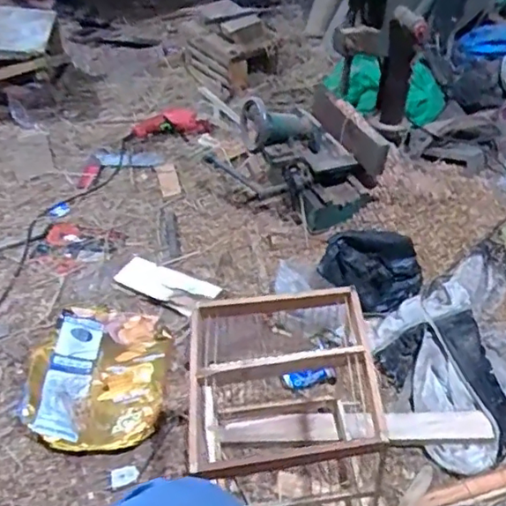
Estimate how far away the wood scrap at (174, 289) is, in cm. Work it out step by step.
Edge pixels: (124, 265), (214, 298)
True size ~ 19.8 cm
Apparent size = sqrt((214 - 124)**2 + (298 - 265)**2) = 96 px
Focal length ~ 570 px
Distance from the camera = focal length * true size / apparent size = 570 * 19.8 / 96 = 117.6 cm
